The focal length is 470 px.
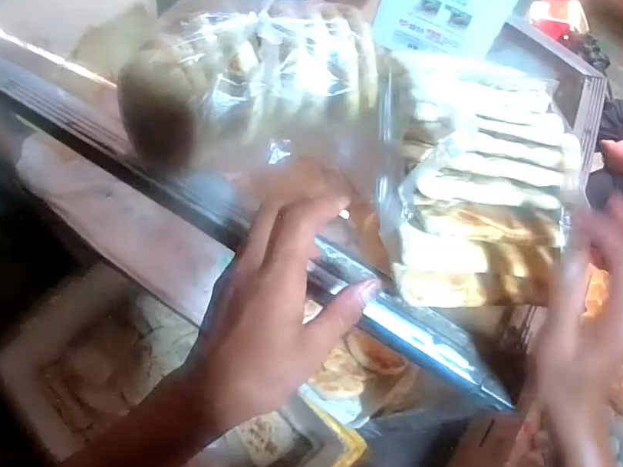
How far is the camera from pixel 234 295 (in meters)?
0.27

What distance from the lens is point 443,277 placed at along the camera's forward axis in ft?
1.07

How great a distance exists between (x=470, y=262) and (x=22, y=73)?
1.530 feet

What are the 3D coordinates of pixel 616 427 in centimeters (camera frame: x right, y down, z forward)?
(66.1, 39.8, 79.6)

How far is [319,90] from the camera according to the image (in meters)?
0.35

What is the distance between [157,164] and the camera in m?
0.36

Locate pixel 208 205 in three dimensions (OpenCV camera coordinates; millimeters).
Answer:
(-80, -23, 365)

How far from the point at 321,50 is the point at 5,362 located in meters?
0.75

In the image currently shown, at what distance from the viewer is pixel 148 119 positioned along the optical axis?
329 mm

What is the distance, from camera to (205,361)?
26.3cm

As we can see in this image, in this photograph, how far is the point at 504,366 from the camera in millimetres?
348

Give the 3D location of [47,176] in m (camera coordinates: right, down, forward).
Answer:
(-0.434, -0.105, 0.690)

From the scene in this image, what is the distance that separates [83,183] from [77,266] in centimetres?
15.9

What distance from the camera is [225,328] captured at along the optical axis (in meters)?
0.27

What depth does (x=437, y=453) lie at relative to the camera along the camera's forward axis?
1250 mm
